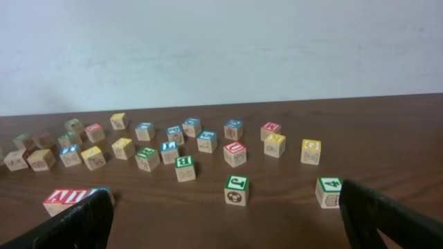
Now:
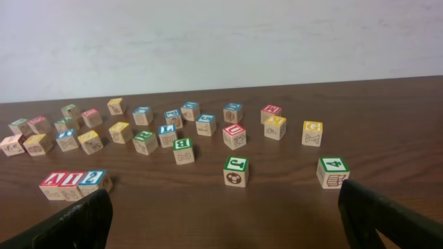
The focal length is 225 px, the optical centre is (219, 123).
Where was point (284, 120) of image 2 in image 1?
[283, 138]
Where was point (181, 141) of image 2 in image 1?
[183, 159]
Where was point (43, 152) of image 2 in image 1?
[46, 167]
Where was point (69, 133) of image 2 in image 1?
[73, 148]
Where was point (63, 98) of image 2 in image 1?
[66, 112]
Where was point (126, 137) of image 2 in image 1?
[128, 153]
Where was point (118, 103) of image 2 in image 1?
[121, 118]
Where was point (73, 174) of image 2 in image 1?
[76, 191]
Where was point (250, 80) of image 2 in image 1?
[251, 96]
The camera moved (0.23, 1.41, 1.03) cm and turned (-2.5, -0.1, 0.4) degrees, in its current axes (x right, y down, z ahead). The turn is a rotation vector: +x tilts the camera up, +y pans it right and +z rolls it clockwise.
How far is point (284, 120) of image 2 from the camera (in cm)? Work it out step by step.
Match in image 1: (283, 138)
Lens distortion: small
Without the rotation = (283, 138) rotated by (2.5, 0.1, -0.4) degrees = (283, 128)
Disparity in y = 128 - 120 = 8 px, too small to triangulate
Depth ~ 39.9 cm
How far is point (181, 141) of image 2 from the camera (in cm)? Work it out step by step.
Match in image 1: (183, 159)
Lens distortion: small
Without the rotation = (183, 159) rotated by (2.5, 0.1, -0.4) degrees = (184, 149)
Disparity in y = 149 - 141 = 8 px, too small to triangulate
Depth ~ 37.4 cm
